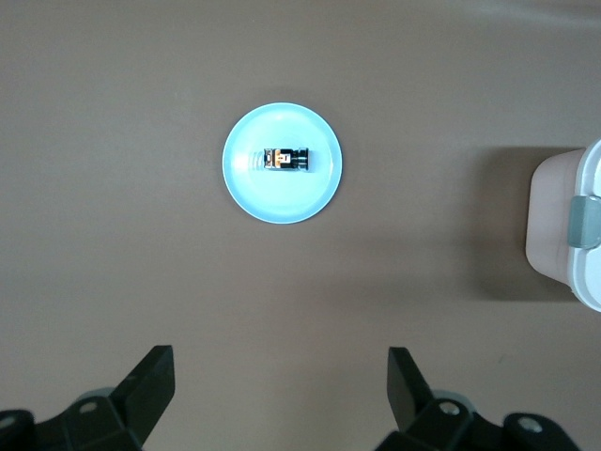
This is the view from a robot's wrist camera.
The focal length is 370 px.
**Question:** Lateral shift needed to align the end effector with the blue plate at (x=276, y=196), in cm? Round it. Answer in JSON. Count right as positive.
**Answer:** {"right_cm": -3}

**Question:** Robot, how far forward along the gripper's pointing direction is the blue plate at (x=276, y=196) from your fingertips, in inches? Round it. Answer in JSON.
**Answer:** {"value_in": 17}

